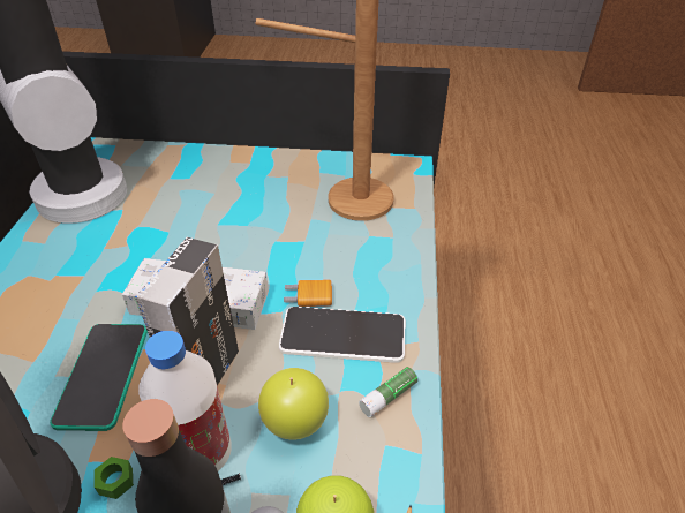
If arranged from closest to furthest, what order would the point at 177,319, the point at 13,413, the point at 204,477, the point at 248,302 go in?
the point at 204,477
the point at 13,413
the point at 177,319
the point at 248,302

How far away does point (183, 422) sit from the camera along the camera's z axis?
48.3cm

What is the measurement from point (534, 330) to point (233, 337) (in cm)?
110.5

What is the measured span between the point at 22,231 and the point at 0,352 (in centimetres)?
23.4

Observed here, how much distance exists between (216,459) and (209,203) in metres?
0.448

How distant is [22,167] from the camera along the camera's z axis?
0.957m

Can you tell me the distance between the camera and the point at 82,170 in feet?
2.709

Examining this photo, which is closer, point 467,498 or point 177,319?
point 177,319

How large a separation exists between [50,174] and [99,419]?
406mm

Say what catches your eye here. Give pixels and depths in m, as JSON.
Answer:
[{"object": "nut", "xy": [110, 469], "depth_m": 0.550}, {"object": "battery", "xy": [388, 391], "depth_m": 0.606}, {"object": "plug", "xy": [311, 293], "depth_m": 0.721}, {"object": "phone", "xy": [343, 334], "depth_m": 0.679}]

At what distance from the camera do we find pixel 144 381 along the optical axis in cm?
47.9

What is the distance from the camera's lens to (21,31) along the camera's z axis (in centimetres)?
68.4

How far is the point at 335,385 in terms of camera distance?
635 mm

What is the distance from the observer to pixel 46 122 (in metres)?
0.743

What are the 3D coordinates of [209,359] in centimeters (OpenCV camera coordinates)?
(-14.2, 10.9, 59.6)

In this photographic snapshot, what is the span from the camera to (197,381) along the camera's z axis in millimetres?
479

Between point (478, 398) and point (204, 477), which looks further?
point (478, 398)

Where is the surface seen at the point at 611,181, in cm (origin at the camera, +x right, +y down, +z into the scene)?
(97.7, -27.2, 205.2)
